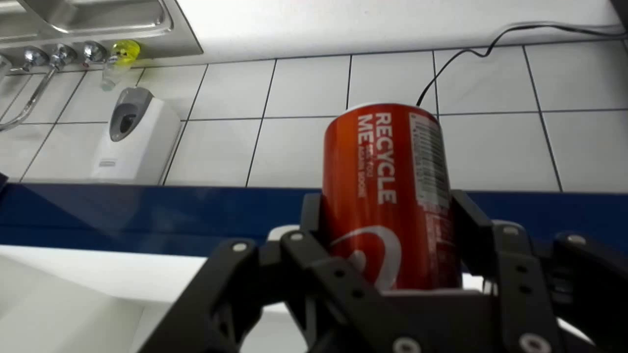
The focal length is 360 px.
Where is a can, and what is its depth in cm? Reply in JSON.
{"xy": [382, 162], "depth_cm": 14.0}
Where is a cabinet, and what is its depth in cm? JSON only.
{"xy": [146, 210], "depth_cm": 36.6}
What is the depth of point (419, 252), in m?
0.124
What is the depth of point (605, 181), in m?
0.628
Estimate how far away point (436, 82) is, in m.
0.825
